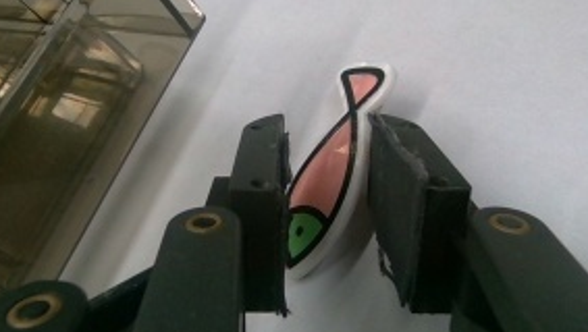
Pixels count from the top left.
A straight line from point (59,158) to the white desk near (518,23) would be 11.4 cm long.
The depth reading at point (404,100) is 11.8 cm.
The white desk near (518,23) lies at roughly 11.6 cm from the camera.
